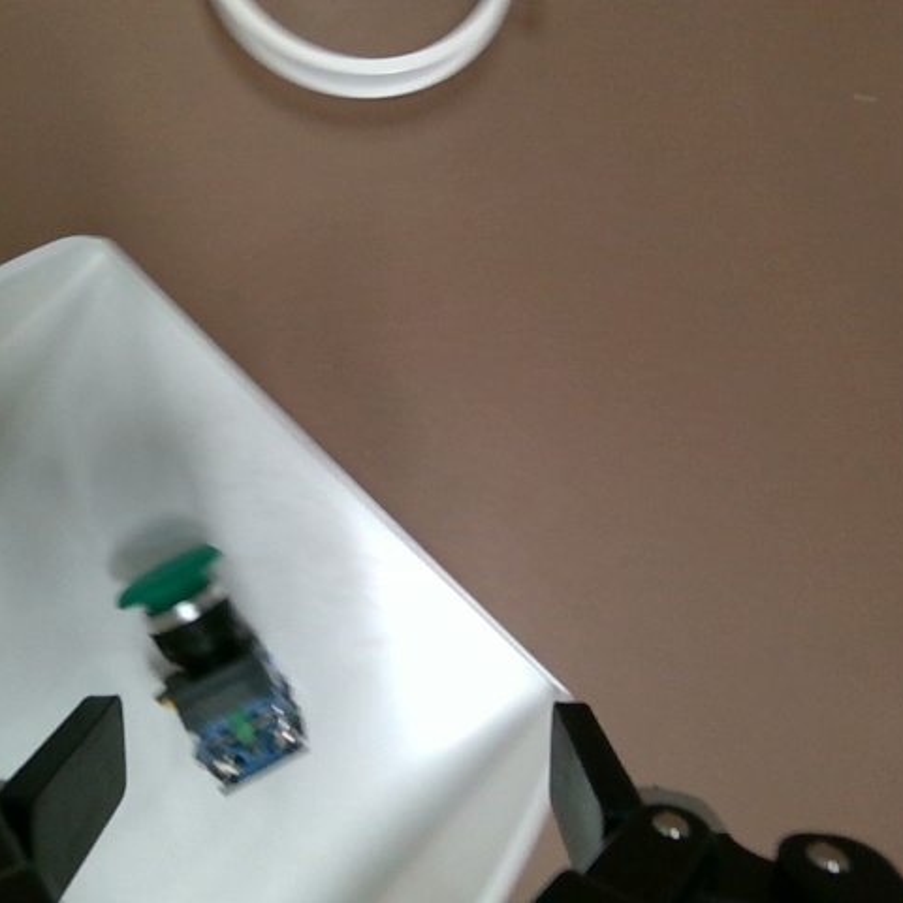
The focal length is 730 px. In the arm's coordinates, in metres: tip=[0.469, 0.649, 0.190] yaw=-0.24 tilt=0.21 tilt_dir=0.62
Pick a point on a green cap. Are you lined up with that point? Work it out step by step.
Green cap: pixel (175, 582)
Spot straight below the gripper: (316, 611)
Gap right in the image ≈ -0.054 m
Gap up in the image ≈ 0.017 m
Image right, in the arm's axes = (cos(yaw), sin(yaw)) = (cos(-0.24), sin(-0.24)) = (0.971, -0.238)
Image up, in the arm's axes = (-sin(yaw), cos(yaw)) = (0.238, 0.971)
Move = gap right × image right + gap up × image up = -0.054 × (0.971, -0.238) + 0.017 × (0.238, 0.971) = (-0.048, 0.029) m
New position = tip + move = (0.469, 0.649) + (-0.048, 0.029) = (0.421, 0.678) m
Distance to move = √((-0.048)² + 0.029²) = 0.056 m
Lined up (within 0.02 m)? 0.056 ≥ 0.02, so no
